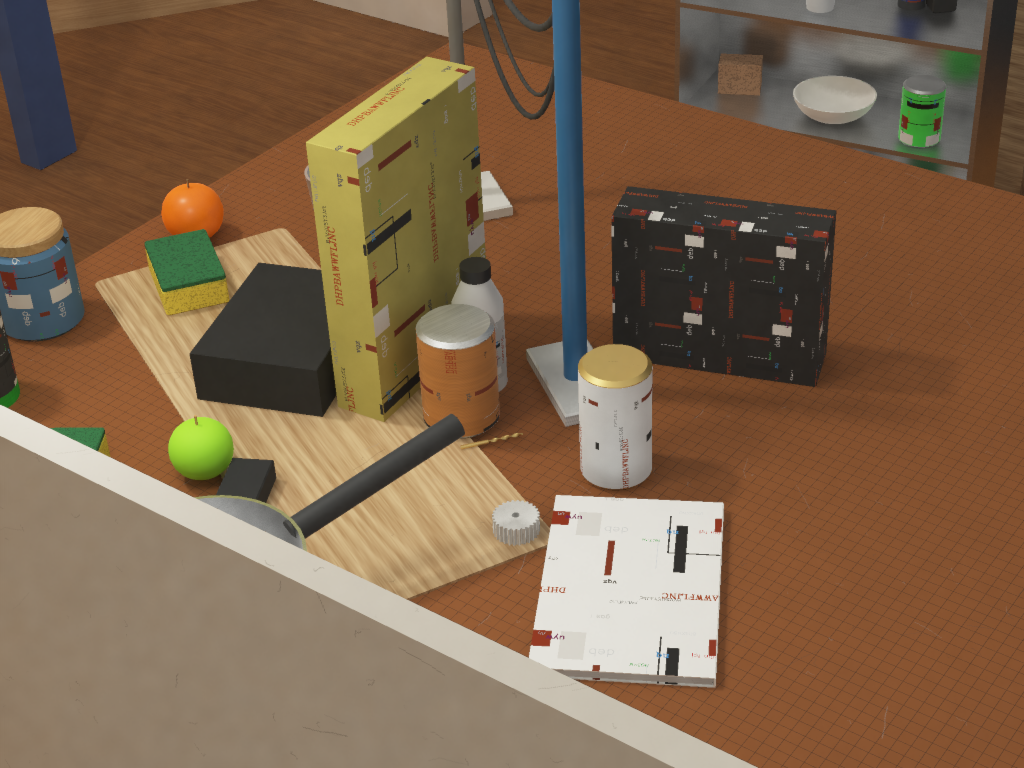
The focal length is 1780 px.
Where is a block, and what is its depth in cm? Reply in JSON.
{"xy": [249, 479], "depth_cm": 162.1}
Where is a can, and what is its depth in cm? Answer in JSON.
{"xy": [458, 367], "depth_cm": 164.4}
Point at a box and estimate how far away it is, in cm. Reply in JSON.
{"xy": [269, 345], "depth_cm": 174.0}
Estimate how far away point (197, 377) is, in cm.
175.0
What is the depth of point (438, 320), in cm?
166.5
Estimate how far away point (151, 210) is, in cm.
397.3
